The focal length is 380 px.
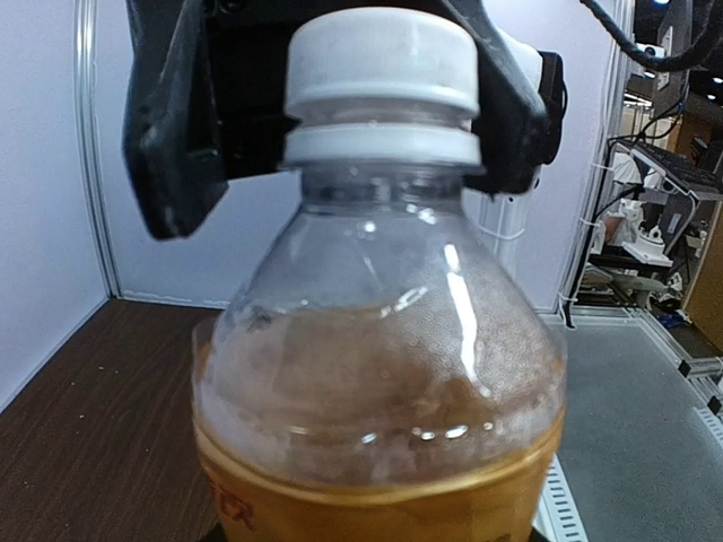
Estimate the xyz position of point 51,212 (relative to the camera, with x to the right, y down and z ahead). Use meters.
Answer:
(-0.606, -0.133, 0.536)

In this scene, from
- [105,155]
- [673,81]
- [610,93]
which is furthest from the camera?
[105,155]

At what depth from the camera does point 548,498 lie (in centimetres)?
37.6

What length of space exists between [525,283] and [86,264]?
93.6cm

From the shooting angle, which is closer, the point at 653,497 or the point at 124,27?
the point at 653,497

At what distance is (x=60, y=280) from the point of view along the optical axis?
57.5cm

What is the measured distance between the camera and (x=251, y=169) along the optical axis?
11.5 cm

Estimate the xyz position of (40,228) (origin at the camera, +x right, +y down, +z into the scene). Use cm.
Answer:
(-60.7, -10.0, 51.0)

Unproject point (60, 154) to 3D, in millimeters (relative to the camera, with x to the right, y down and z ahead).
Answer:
(-603, -250, 538)

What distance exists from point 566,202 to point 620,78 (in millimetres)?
270

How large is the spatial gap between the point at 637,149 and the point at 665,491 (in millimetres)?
548

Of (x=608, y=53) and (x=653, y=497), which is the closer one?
(x=653, y=497)

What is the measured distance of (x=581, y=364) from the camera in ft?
2.018

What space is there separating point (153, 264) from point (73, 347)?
0.254 m

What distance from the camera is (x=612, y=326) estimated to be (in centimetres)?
73.0

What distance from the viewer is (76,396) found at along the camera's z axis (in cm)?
45.4

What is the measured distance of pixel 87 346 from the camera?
56.7 cm

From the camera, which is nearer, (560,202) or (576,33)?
(576,33)

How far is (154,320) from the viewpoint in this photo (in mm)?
668

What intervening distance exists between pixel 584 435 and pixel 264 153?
0.556m

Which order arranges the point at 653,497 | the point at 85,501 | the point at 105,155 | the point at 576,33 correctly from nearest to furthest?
the point at 85,501
the point at 653,497
the point at 576,33
the point at 105,155

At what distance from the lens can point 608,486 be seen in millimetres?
380

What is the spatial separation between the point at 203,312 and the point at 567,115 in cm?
79.0
